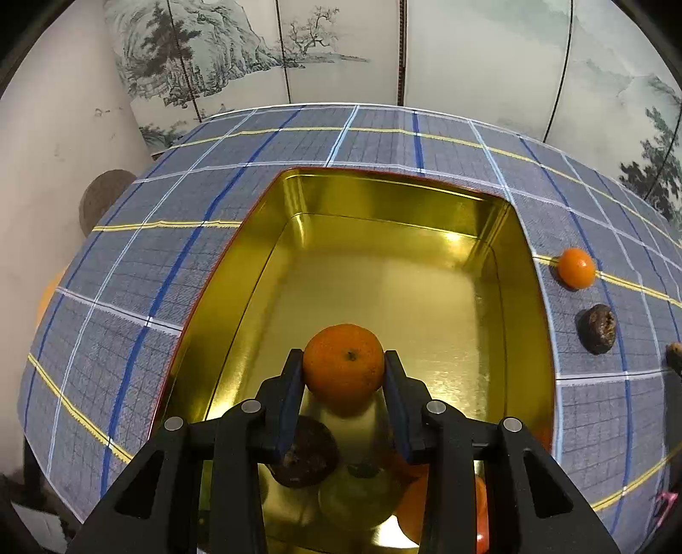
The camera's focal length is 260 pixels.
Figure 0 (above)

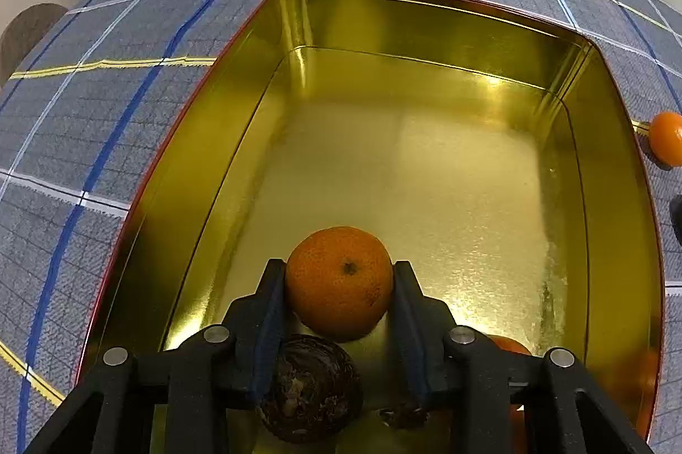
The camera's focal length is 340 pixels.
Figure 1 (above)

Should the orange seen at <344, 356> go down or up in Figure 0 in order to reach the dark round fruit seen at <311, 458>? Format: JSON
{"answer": "down"}
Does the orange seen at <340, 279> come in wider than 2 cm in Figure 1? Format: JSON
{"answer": true}
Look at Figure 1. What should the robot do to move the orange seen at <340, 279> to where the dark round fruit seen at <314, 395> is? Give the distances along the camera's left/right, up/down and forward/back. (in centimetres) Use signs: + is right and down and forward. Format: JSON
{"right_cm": -0.7, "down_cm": 3.3, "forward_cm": -1.5}
